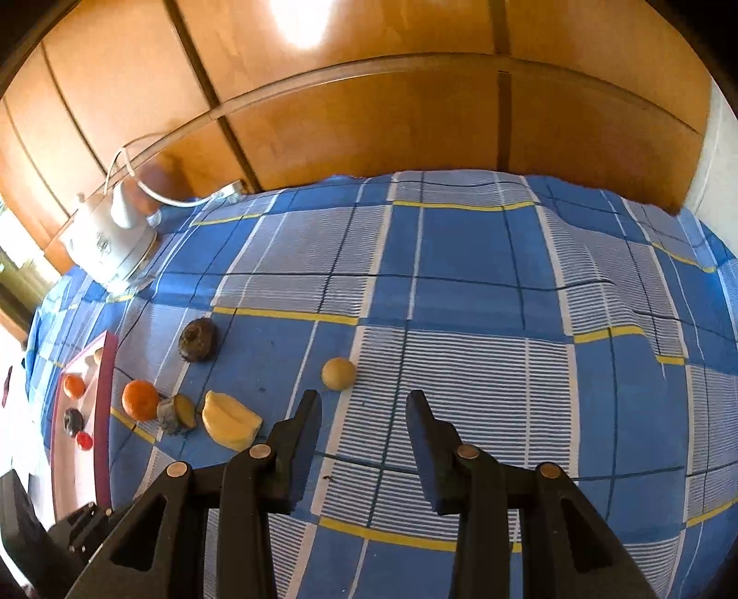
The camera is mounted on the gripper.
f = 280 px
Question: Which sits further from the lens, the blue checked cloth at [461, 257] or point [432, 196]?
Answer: point [432, 196]

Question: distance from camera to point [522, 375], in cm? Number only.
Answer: 18.0

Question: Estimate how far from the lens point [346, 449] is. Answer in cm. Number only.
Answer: 18.0

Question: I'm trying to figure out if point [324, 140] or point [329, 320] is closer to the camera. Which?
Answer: point [329, 320]

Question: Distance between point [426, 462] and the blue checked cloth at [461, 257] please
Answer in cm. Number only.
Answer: 20.6

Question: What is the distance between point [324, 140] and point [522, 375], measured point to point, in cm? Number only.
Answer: 36.9

